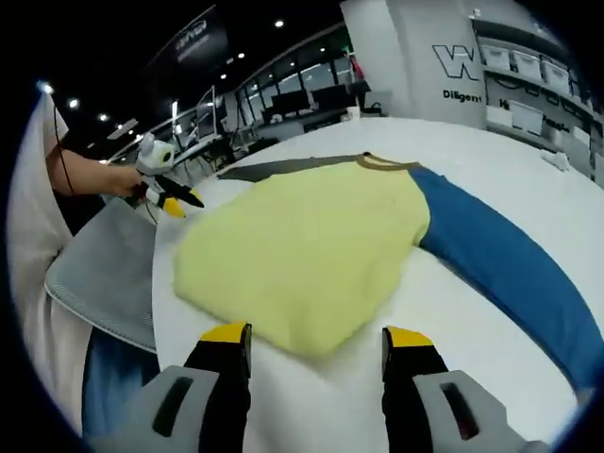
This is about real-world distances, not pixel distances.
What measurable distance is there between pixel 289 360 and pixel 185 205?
1.741 feet

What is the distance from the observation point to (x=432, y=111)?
1.83 metres

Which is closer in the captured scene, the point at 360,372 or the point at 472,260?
the point at 360,372

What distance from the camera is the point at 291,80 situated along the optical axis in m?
3.77

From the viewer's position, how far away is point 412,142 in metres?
0.46

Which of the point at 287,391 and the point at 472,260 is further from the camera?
the point at 472,260

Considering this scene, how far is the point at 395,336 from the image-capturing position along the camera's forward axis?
0.267 feet

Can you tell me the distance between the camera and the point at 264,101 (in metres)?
4.84

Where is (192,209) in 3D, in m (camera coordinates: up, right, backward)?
(0.067, -0.299, -0.428)

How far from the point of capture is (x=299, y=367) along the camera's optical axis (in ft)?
0.39

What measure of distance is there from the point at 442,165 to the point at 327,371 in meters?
0.39

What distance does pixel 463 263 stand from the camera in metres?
0.14

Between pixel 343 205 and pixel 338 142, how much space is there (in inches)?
16.08

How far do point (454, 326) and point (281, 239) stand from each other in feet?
0.65

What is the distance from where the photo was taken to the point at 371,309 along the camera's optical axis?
0.14 m

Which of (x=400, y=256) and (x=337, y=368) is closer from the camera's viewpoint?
(x=337, y=368)

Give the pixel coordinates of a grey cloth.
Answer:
(104, 274)

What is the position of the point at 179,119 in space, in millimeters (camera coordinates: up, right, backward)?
(3462, -3909, -4147)
